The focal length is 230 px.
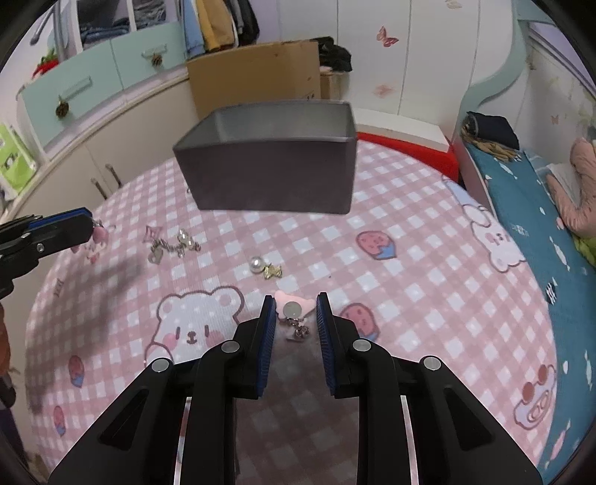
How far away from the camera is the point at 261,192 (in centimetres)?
18.0

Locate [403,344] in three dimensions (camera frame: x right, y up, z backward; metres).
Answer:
(0.067, -0.058, -0.120)

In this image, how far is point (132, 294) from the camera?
153 millimetres

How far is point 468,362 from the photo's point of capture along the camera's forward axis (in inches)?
4.07

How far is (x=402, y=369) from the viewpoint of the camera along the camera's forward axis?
6.8cm

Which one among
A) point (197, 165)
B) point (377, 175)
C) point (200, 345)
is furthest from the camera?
point (377, 175)

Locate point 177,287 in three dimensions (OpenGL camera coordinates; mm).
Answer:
(-87, -29, -156)

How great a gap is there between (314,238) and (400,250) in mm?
68

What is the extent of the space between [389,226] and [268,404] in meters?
0.156

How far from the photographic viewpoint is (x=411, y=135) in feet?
3.126

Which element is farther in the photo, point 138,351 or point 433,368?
point 138,351

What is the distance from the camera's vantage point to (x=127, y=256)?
0.586 feet

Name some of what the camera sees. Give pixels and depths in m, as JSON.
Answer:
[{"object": "pink bear charm", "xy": [294, 308], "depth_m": 0.133}, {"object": "box", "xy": [272, 168], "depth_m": 0.161}]

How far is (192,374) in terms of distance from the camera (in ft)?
0.224

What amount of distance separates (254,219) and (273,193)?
0.029 meters

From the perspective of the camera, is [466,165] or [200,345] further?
[466,165]

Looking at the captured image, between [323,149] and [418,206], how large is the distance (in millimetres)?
111
